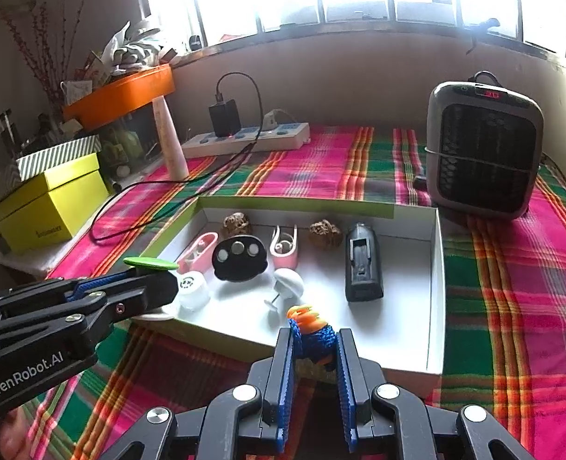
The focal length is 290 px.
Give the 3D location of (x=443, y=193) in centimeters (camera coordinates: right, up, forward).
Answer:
(15.6, 4.0, 25.0)

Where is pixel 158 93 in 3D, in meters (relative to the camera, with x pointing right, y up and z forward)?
(-0.282, 0.309, 0.544)

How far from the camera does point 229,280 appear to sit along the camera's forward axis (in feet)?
0.741

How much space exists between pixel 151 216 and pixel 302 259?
246 millimetres

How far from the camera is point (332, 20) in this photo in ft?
1.535

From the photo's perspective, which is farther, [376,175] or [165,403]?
[376,175]

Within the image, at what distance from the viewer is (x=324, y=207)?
0.825 feet

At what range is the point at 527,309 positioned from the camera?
0.149 metres

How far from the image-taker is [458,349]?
146 millimetres

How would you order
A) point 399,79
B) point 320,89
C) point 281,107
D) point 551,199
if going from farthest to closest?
point 281,107 → point 320,89 → point 399,79 → point 551,199

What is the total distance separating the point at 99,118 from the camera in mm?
492

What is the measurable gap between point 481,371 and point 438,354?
49 millimetres

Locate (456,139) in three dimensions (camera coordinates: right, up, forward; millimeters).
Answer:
(153, 87, 216)

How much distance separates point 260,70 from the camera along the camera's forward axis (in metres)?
0.557

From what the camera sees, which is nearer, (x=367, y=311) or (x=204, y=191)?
(x=367, y=311)

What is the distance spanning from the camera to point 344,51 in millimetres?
484

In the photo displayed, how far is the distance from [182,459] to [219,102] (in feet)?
1.779

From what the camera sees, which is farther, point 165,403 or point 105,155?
point 105,155

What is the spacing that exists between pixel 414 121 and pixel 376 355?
0.508 metres

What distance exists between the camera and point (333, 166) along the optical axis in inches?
15.05

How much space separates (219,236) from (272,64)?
0.443 metres

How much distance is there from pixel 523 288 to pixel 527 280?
12 mm

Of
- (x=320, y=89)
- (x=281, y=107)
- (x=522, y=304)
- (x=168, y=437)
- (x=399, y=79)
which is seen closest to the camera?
(x=168, y=437)
